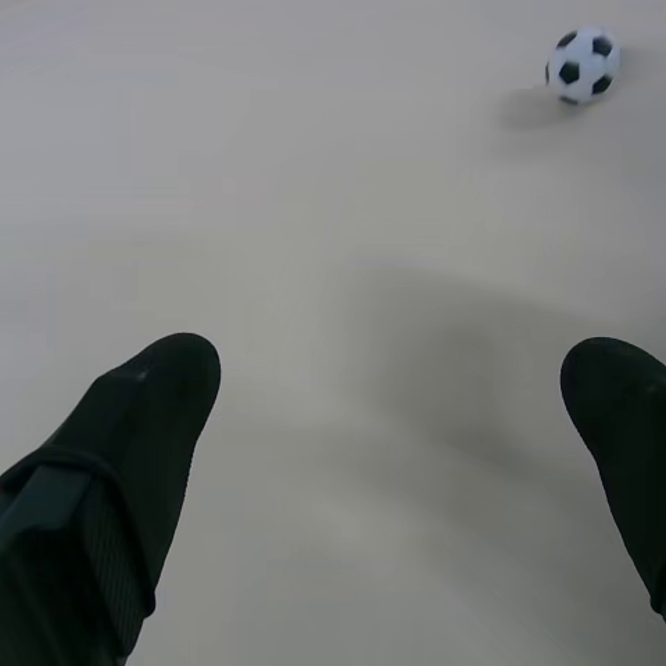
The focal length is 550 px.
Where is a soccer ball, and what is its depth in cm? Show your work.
Position in the image: (584, 61)
Opposite edges: (565, 102), (602, 29)
Apparent size = √((602 - 565)² + (102 - 29)²) = 82 px
Real size ≈ 2.5 cm
Distance = focal length × real size / apparent size = 550 × 2.5 / 82 = 16.8 cm
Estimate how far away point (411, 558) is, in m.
0.106
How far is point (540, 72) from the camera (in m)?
0.191
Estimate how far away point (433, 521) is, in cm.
11.1
